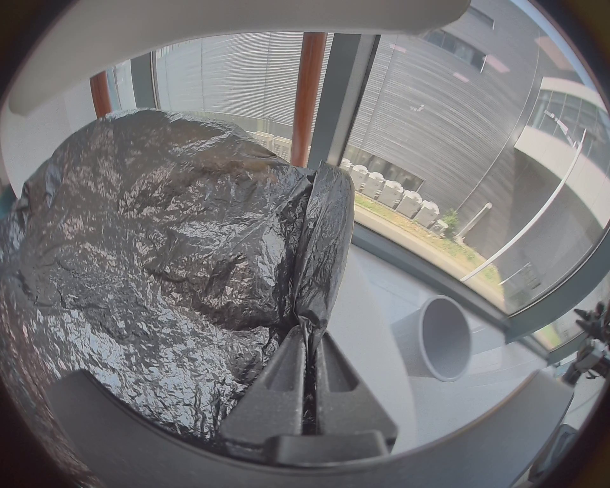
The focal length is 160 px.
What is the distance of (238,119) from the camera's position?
0.646 meters

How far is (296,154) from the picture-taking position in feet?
0.750
